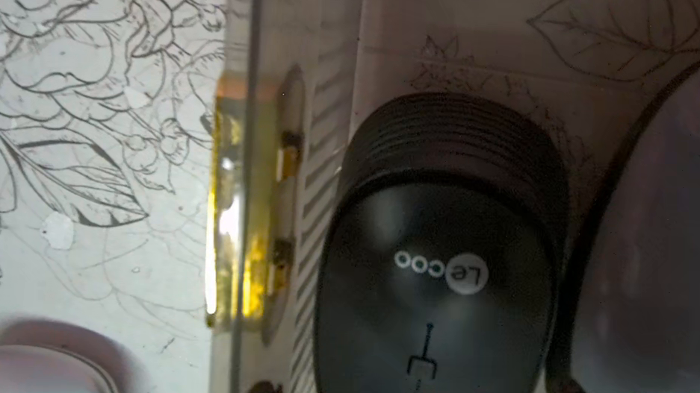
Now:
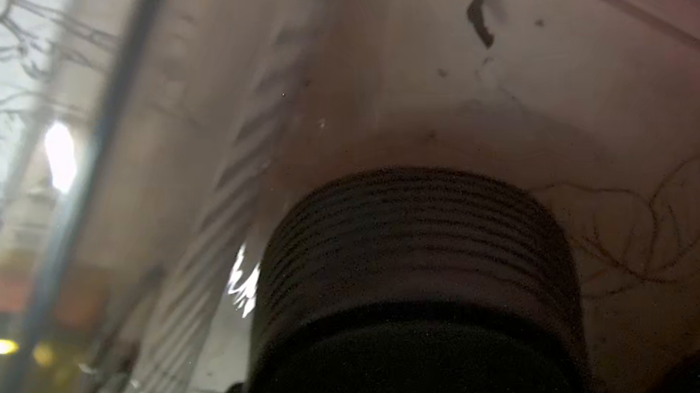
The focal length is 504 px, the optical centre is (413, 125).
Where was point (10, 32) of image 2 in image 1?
[191, 6]
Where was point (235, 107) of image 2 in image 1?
[327, 10]
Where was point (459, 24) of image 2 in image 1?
out of view
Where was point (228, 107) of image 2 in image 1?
[323, 12]
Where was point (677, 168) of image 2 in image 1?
out of view
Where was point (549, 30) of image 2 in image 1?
out of view
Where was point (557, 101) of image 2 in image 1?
out of view
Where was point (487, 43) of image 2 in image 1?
out of view
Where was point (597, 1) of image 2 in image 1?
out of view
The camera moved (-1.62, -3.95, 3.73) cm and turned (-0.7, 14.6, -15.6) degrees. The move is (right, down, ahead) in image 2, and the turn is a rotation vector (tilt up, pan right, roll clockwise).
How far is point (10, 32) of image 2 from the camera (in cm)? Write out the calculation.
Same point in image 1: (191, 6)
Lens distortion: small, but non-square pixels can throw off triangulation
Depth by eye ≈ 8.9 cm
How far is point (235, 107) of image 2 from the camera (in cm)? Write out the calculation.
Same point in image 1: (327, 10)
Lens distortion: small, but non-square pixels can throw off triangulation
Depth by eye ≈ 9.7 cm
